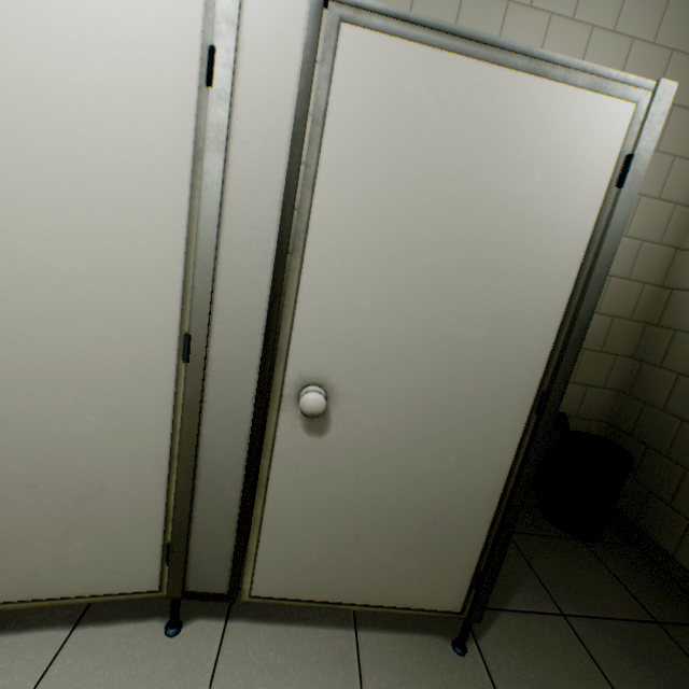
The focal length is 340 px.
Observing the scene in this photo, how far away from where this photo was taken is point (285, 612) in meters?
1.38

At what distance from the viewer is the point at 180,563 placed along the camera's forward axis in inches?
44.8

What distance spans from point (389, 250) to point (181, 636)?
1.50m

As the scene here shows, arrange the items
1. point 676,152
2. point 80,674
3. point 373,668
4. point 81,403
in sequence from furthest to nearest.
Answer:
point 676,152 → point 373,668 → point 80,674 → point 81,403

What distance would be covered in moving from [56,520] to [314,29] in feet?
4.88

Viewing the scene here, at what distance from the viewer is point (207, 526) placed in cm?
112

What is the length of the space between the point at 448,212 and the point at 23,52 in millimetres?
1010

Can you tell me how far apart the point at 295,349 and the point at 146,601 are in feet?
3.90

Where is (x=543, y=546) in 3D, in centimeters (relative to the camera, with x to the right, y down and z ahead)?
(116, 118, 202)

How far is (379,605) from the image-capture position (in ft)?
4.13

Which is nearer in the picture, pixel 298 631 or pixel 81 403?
pixel 81 403

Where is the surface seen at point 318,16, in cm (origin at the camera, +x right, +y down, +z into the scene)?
(-6, -75, 79)

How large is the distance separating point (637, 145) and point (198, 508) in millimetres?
1636

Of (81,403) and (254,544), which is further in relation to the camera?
(254,544)

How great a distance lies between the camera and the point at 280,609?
1380 millimetres

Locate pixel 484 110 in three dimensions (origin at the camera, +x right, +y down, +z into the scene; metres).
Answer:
(0.36, -0.59, 0.87)

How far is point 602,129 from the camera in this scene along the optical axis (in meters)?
0.90

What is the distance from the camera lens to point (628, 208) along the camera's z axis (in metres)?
0.95

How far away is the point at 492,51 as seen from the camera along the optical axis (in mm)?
838

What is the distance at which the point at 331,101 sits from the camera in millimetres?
843

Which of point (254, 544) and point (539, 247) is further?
point (254, 544)

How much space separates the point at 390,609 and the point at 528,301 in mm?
1187

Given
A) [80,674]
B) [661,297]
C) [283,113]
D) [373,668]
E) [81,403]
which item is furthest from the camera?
[661,297]
